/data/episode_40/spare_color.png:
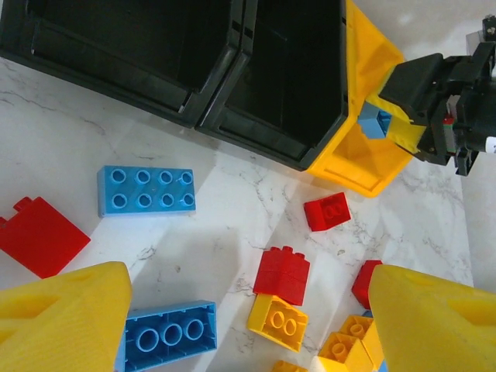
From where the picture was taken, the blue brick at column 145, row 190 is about 8.0 in away.
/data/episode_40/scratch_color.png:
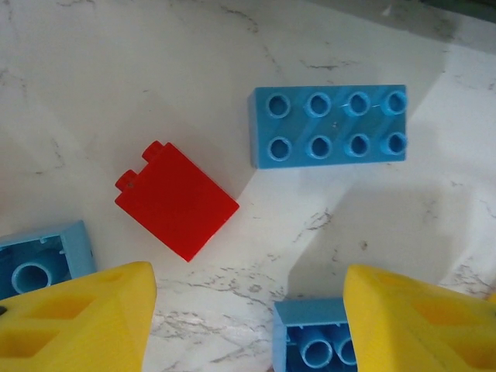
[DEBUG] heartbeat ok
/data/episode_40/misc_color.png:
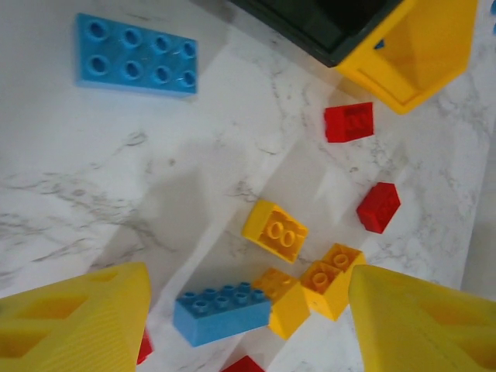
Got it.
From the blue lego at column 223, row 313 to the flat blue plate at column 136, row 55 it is 6.4 in.
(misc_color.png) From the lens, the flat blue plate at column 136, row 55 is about 6.2 in away.
